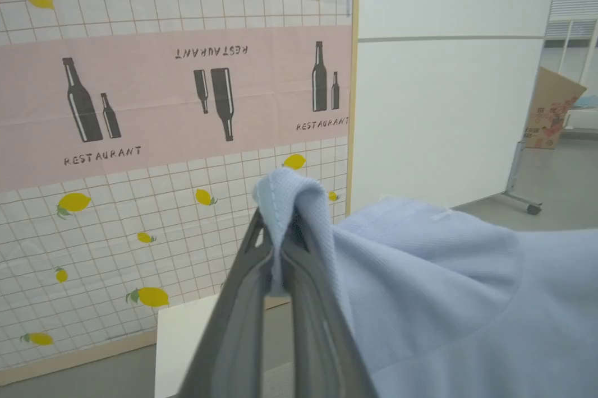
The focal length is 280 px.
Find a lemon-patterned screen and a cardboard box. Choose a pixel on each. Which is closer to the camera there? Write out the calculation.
Lemon-patterned screen: at (92, 236), depth ≈ 69.1 cm
Cardboard box: at (552, 110), depth ≈ 183.1 cm
Compare the depths: 69.1 < 183.1
Closer: lemon-patterned screen
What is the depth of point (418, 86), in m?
1.032
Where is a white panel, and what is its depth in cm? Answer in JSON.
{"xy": [445, 112], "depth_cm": 112.1}
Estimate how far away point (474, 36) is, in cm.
103.5
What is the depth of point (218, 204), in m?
0.767
